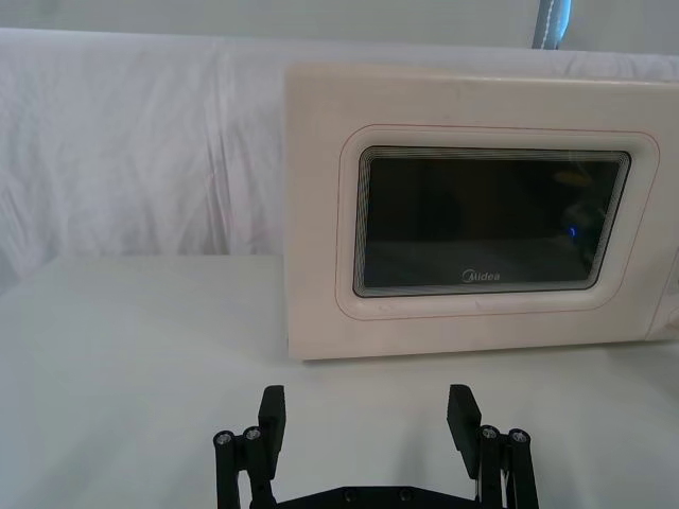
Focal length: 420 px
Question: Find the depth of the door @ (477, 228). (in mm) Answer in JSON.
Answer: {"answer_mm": 348}

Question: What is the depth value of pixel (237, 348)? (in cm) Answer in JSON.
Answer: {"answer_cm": 41.0}

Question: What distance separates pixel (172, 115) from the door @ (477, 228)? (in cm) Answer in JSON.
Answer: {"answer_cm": 48.3}

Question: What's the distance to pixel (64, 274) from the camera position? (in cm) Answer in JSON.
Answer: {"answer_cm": 54.9}

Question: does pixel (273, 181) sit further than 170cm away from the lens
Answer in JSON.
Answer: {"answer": false}

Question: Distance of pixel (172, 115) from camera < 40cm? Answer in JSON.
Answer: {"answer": false}

